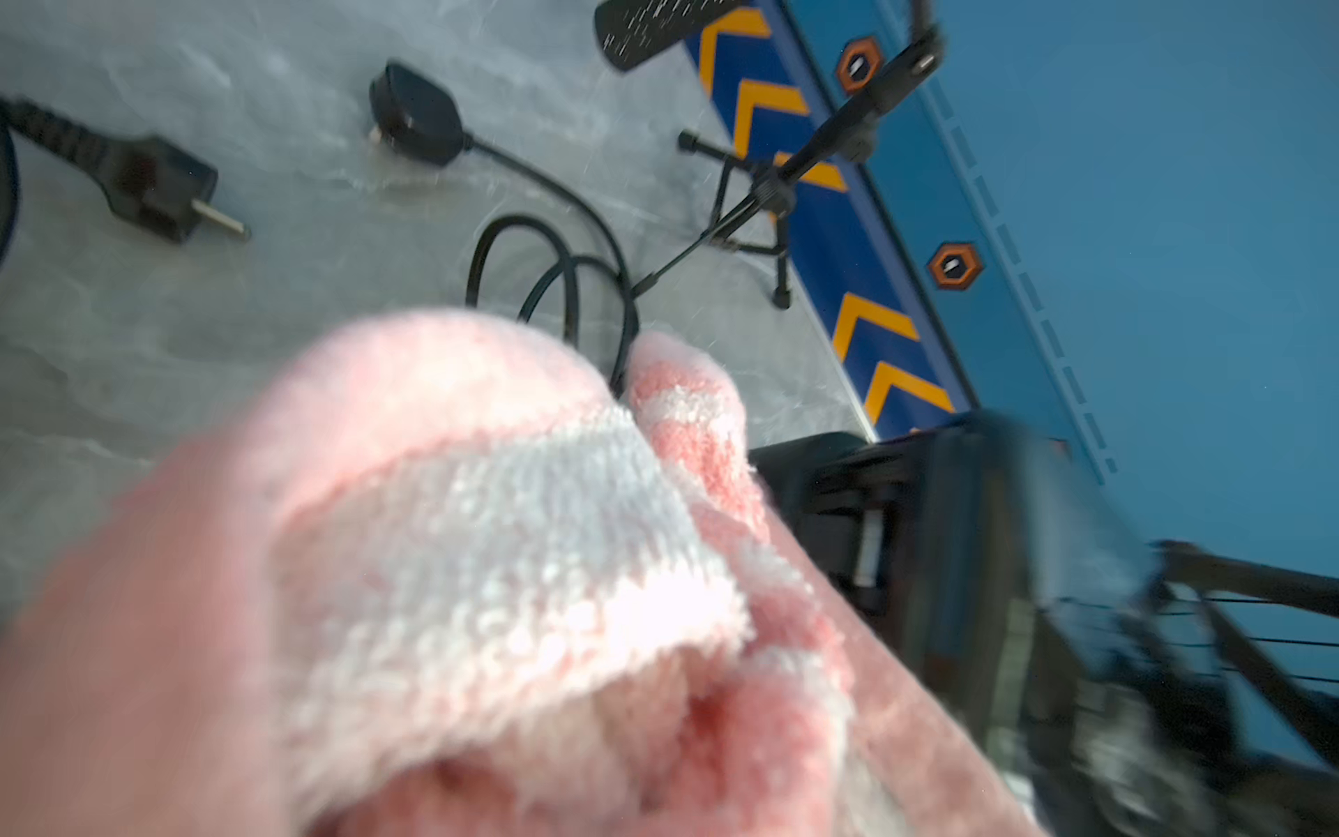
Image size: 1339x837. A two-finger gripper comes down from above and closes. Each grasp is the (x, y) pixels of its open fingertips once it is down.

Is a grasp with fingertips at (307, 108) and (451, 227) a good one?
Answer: No

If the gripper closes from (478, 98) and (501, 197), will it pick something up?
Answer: No

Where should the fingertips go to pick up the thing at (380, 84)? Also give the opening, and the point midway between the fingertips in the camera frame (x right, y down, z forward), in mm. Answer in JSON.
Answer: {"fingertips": [[339, 127], [479, 145]], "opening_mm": 78, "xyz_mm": [-145, -155, 284]}

